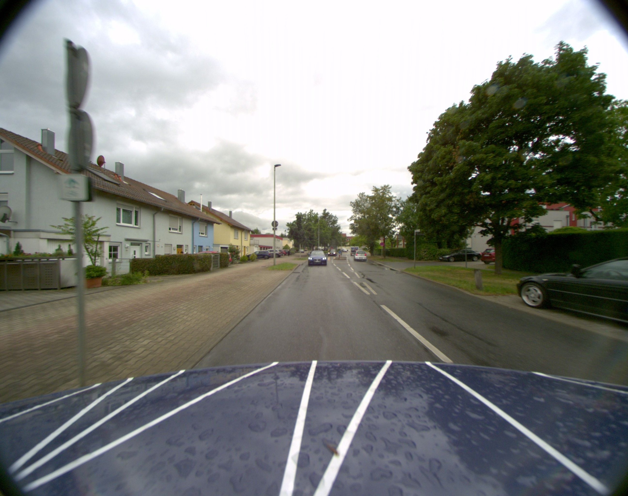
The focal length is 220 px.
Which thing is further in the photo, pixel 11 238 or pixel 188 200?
pixel 188 200

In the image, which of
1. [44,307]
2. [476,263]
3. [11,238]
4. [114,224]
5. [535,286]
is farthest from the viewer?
[476,263]

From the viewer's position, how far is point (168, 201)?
72.9 ft

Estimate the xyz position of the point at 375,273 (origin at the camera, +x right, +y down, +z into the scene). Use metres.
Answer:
(3.91, 1.48, 14.32)

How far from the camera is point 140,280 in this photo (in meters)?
9.53

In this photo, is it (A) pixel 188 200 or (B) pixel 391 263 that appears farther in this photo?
(A) pixel 188 200

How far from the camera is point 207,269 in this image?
1410 cm

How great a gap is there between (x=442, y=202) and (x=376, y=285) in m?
5.61

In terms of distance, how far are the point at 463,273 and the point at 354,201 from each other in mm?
30440

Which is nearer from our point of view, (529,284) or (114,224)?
(529,284)

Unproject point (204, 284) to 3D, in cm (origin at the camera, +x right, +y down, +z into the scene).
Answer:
(-493, 154, 983)

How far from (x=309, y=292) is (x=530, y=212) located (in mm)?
10176

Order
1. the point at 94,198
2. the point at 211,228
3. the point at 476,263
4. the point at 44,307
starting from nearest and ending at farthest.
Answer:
the point at 44,307
the point at 94,198
the point at 476,263
the point at 211,228

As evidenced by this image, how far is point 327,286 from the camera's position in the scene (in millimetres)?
9418

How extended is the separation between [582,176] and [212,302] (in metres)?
15.9

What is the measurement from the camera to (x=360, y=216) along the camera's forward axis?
4087cm

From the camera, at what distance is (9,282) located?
8294mm

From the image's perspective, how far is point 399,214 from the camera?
2988cm

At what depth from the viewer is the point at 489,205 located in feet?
34.1

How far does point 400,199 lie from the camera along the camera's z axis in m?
32.2

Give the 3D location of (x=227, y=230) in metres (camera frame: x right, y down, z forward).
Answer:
(-13.24, -3.01, 33.34)

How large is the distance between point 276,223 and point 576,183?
17318mm

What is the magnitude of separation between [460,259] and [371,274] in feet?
61.5
